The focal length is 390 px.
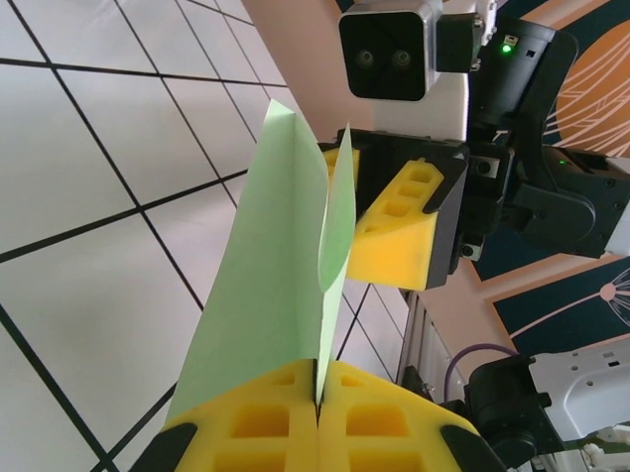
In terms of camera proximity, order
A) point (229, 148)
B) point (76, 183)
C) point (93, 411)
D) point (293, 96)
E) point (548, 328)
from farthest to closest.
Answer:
point (548, 328), point (293, 96), point (229, 148), point (76, 183), point (93, 411)

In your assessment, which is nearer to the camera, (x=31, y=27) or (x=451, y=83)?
(x=451, y=83)

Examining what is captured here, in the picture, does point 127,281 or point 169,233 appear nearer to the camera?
point 127,281

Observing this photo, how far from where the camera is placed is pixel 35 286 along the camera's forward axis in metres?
0.177

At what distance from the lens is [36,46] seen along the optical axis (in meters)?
0.233

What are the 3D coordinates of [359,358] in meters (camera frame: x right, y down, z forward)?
(0.048, 0.131, 0.419)

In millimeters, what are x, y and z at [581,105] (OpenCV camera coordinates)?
(380, -186, 556)

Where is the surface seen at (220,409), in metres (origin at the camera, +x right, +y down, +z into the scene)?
(-0.017, 0.030, 0.068)

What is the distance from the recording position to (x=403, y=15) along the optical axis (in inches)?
6.38

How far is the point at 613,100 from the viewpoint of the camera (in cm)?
54.3

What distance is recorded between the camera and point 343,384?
0.258ft

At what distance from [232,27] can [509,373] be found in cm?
51.5

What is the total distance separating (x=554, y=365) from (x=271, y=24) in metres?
0.624

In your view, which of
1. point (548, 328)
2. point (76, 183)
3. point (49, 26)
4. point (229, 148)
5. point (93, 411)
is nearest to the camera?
point (93, 411)

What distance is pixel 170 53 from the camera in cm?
35.4

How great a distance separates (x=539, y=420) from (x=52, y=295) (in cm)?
38.2

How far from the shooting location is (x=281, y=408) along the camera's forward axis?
69 mm

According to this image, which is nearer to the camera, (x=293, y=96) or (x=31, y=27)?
(x=31, y=27)

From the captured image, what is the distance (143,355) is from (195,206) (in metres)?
0.123

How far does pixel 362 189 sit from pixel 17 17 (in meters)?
0.228

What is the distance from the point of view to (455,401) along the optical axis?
0.414m

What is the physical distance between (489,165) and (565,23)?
1.641 feet

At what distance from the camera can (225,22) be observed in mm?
491
